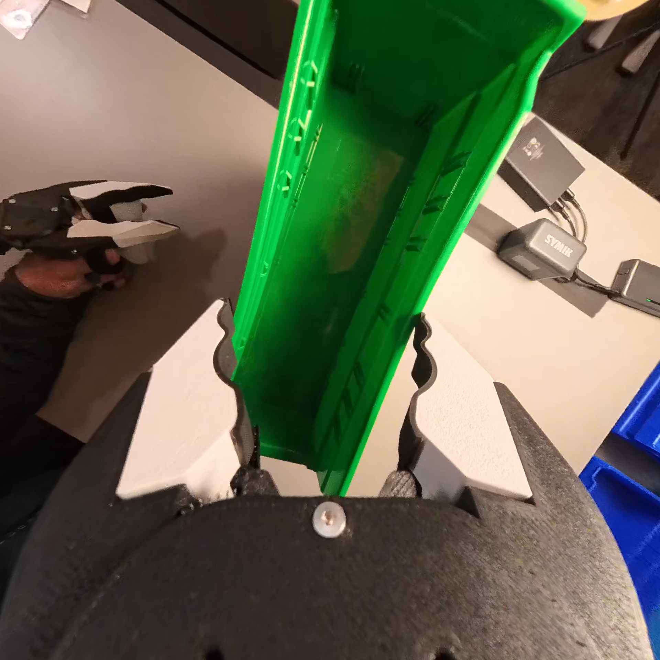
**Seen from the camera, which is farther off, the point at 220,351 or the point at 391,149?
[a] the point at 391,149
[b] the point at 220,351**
a

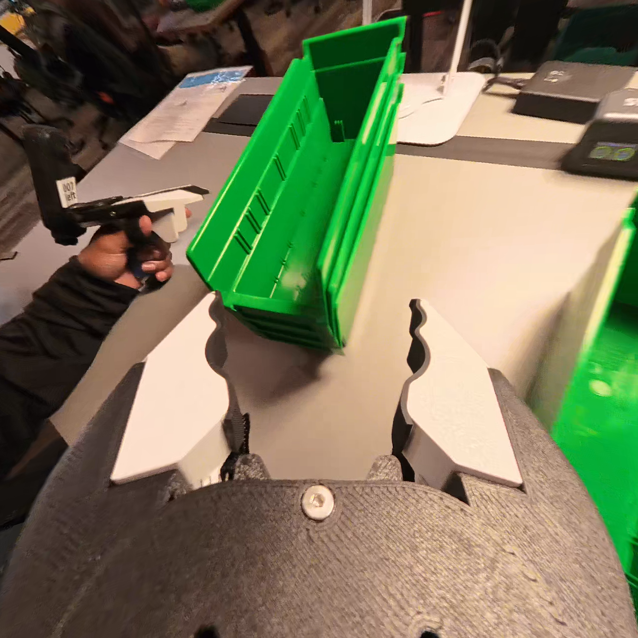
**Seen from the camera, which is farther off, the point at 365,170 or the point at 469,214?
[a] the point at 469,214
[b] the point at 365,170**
a

